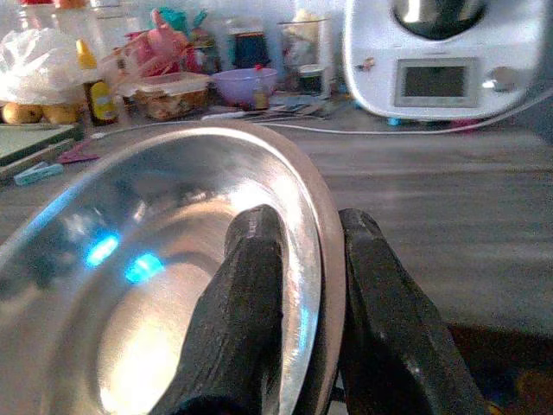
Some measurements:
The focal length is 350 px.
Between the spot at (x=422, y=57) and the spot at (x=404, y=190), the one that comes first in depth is the spot at (x=404, y=190).
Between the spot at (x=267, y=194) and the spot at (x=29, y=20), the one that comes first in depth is the spot at (x=267, y=194).
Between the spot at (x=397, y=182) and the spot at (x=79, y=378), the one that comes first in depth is the spot at (x=79, y=378).
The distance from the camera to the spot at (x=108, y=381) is 134 millimeters.
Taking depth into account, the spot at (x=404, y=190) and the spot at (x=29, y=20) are 787 millimeters apart.
